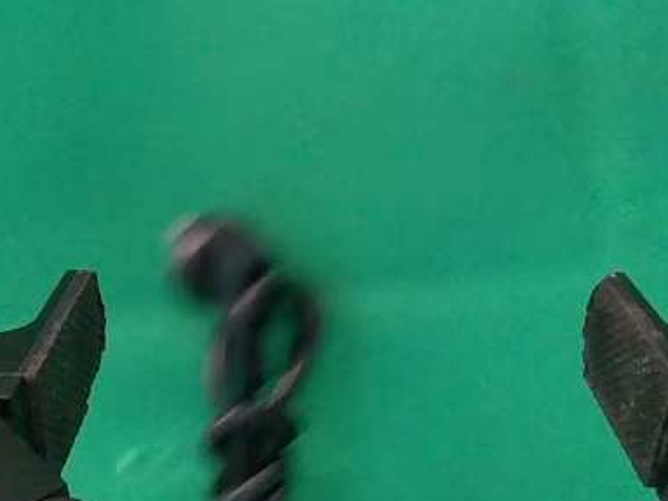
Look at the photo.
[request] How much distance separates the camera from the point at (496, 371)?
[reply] approximately 30.5 cm
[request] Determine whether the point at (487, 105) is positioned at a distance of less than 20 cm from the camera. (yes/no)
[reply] no
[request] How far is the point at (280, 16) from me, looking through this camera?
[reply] approximately 31.6 cm
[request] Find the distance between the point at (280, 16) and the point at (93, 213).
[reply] approximately 11.3 cm
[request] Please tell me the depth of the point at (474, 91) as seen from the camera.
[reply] approximately 31.4 cm
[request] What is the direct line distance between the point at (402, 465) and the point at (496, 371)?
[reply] approximately 5.3 cm
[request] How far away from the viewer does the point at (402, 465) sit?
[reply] approximately 30.2 cm
